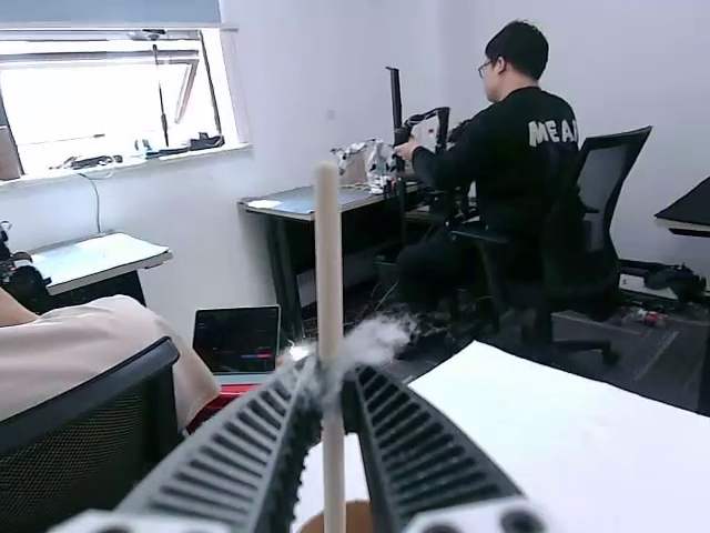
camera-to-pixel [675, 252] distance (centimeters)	208
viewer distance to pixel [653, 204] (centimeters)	209
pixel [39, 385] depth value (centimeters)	45
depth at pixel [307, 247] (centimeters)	222
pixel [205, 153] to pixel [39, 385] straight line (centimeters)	167
